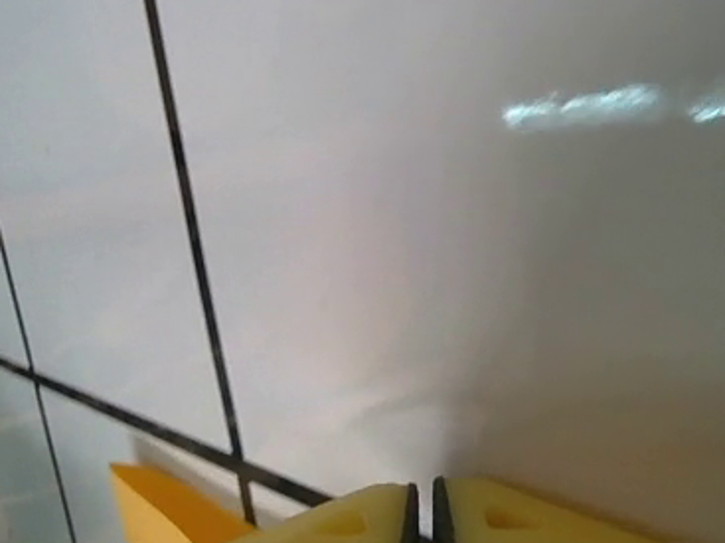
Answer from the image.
ok so the spot at (380, 224) and the spot at (194, 188), which one is further away from the camera in this shot
Answer:
the spot at (194, 188)
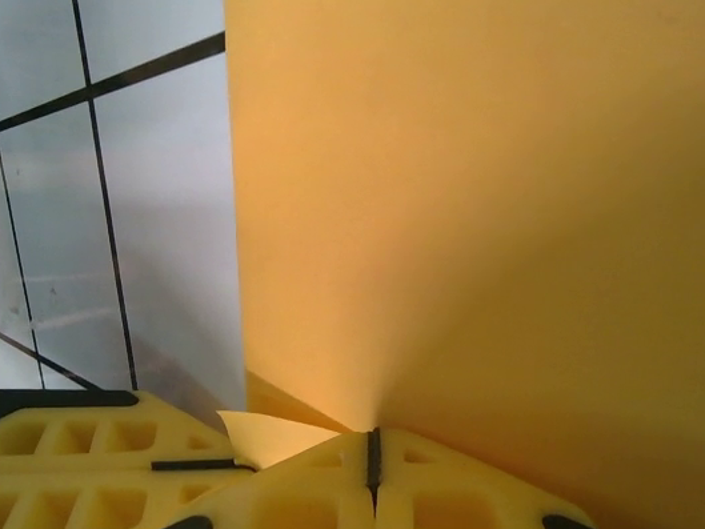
ok so the spot at (135, 417) and the spot at (201, 517), which one is further away from the camera in this shot
Answer:
the spot at (135, 417)
